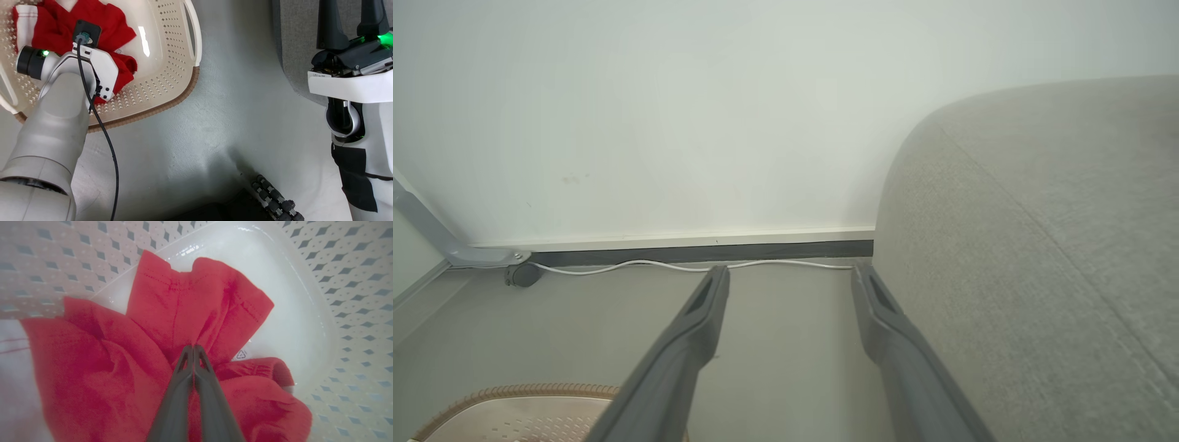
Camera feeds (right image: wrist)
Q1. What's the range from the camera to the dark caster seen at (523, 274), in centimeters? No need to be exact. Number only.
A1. 67

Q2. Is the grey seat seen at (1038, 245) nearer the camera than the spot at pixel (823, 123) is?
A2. yes

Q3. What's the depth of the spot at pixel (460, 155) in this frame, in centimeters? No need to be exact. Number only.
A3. 56

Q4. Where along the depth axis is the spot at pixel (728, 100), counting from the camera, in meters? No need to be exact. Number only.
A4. 0.47

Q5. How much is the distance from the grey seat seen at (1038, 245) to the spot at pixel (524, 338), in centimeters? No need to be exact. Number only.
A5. 77

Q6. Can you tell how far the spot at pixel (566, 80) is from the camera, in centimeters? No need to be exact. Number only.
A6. 46

